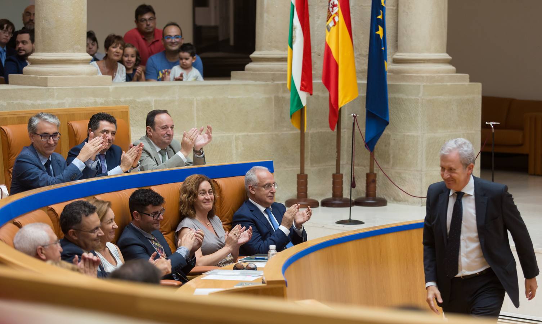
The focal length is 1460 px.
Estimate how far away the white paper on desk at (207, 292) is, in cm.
653.9
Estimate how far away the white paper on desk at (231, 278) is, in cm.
706.5
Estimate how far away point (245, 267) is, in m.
7.675
